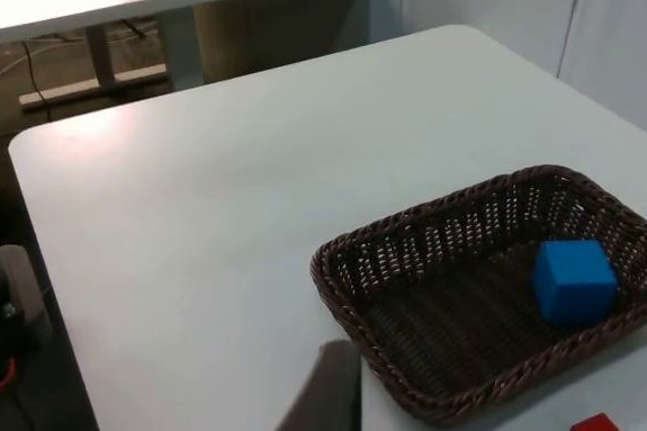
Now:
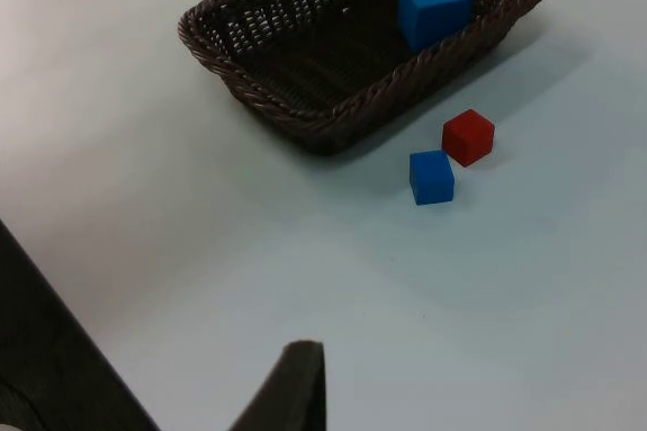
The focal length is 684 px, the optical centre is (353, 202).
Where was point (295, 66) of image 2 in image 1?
[417, 310]
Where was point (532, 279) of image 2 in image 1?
out of view
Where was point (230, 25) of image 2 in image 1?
[360, 260]
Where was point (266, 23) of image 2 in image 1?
[396, 260]
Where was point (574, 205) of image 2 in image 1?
out of view
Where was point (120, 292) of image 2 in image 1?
out of view
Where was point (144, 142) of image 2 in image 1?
[254, 370]
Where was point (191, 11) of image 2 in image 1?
[327, 247]
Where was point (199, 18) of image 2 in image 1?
[333, 255]
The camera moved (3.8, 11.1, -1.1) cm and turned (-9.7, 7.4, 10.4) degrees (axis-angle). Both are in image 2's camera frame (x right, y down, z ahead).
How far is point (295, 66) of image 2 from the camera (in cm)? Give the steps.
In image 1: (417, 310)
Lens distortion: small
With the camera's turn undone = (417, 310) rotated by (9.7, -7.4, -10.4) degrees = (336, 188)
Shift in y = 188 - 66 = 122 px
Pixels from centre = 188 - 202 = -14 px
Depth = (focal length * move down - pixels from centre * move ahead) / shift = (684 * 11.1 - (-14) * (-1.1)) / 122 = (7592.4 - 15.4) / 122 = 7577 / 122 = 62.1 cm
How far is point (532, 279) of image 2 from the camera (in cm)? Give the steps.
In image 1: out of view, so can't triangulate
Estimated depth ≈ 47.6 cm
